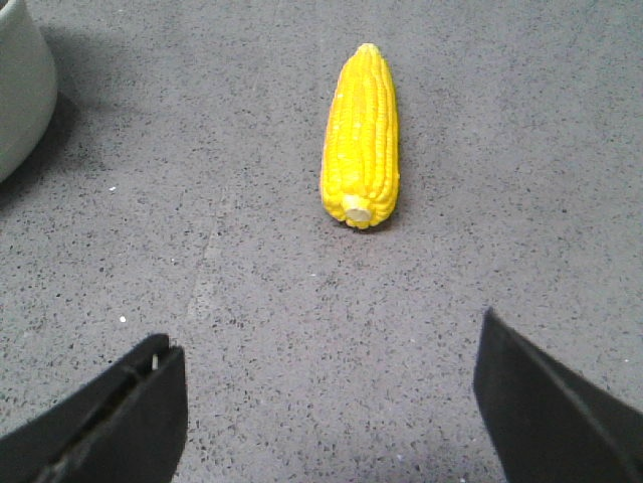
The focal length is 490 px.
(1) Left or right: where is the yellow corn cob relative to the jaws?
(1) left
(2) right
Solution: (2)
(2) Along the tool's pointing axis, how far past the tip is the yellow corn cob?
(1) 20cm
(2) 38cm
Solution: (1)
